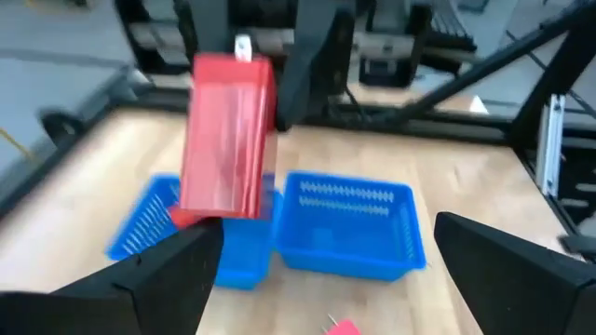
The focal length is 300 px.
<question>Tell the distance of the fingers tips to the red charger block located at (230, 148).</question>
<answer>It measures 1.7 inches.</answer>
